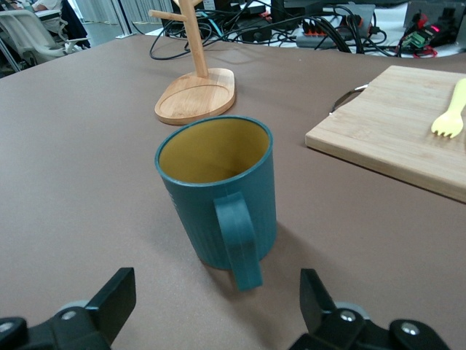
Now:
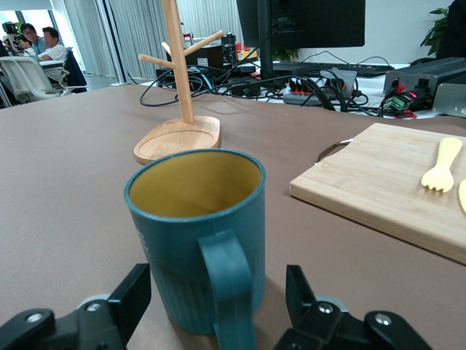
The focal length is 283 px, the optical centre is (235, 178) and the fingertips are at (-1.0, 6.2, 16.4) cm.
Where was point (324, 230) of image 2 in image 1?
[338, 178]
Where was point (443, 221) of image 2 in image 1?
[448, 164]
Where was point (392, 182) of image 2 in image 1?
[403, 129]
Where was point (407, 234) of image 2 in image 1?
[413, 178]
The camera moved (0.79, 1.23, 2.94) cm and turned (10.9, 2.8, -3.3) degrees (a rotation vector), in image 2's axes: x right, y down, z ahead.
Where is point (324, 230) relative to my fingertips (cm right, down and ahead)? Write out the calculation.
In image 1: (338, 178)
Lens distortion: small
With the camera's turn undone = (338, 178) rotated by (-10.9, -2.8, 3.3) degrees = (323, 238)
Shift in y = 238 - 230 = 8 px, too small to triangulate
Estimated depth ~ 25.9 cm
Right of the camera = (x - centre x) * depth / focal length = (324 - 235) * 25.9 / 283 = 8.1 cm
Down from the camera = (y - centre y) * depth / focal length = (230 - 178) * 25.9 / 283 = 4.8 cm
From the fingertips = (right, down, depth) - fingertips = (8.1, 4.8, 25.9) - (-1.0, 6.2, 16.4) = (9.1, -1.4, 9.5) cm
Between the fingers? no
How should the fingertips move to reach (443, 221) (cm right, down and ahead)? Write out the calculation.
In image 1: (448, 164)
Lens distortion: small
With the camera's turn undone = (448, 164) rotated by (-10.9, -2.8, 3.3) degrees = (428, 229)
Shift in x = 428 - 443 = -15 px
Pixels from centre = 428 - 235 = 193 px
Depth = (focal length * move right - pixels from centre * move ahead) / shift = (283 * 0.79 - 193 * 2.94) / (-15) = (223.57 - 567.42) / (-15) = -343.85 / (-15) = 22.9 cm
Right of the camera ~ 17.1 cm
Down from the camera ~ 3.5 cm
From the fingertips = (right, down, depth) - fingertips = (17.1, 3.5, 22.9) - (-1.0, 6.2, 16.4) = (18.1, -2.7, 6.5) cm
Between the fingers? no
